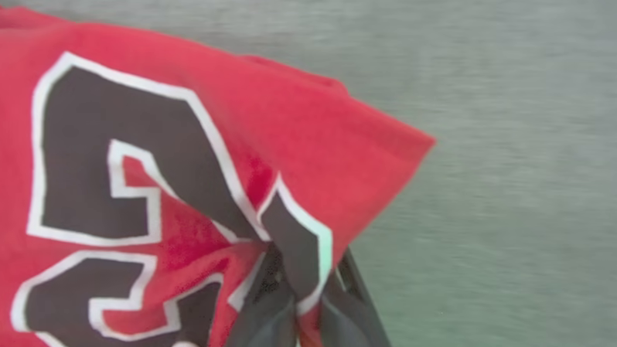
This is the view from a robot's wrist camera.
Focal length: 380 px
> Distance, the surface at x=370, y=267 to the surface at x=571, y=277?
2.7 in
> The surface at x=215, y=28 is how far from the camera?
5.9 in
> What's the z-distance of the surface at x=370, y=267 from the camera?
5.4 in
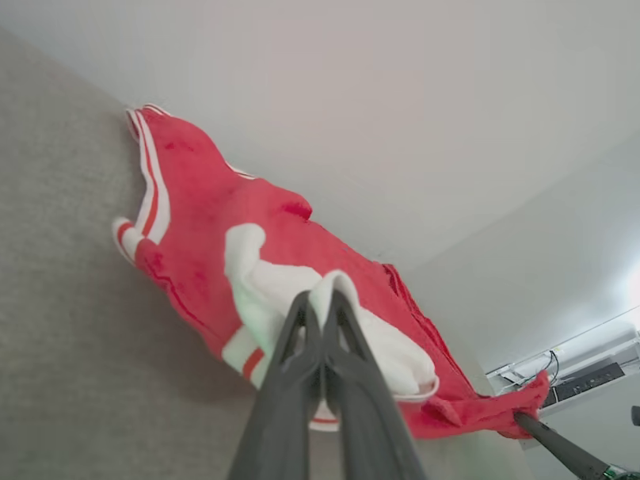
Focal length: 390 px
> Distance, the surface at x=523, y=15 to the surface at x=437, y=196?
11.2 in
> The surface at x=329, y=83 is how far from the camera?
18.8 in
> What's the z-distance of the surface at x=523, y=15 from the camera?
18.1 in
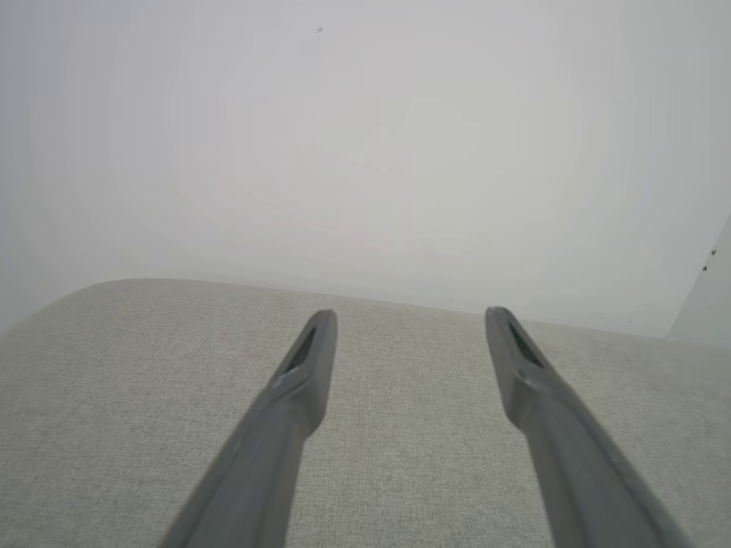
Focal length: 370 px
> Distance, the surface at x=399, y=347 to the surface at x=110, y=173?
20.7 in
> The surface at x=244, y=320 is how far from the camera?
17.3 in
> What's the z-distance of the surface at x=241, y=145 from the camera?
23.4 in
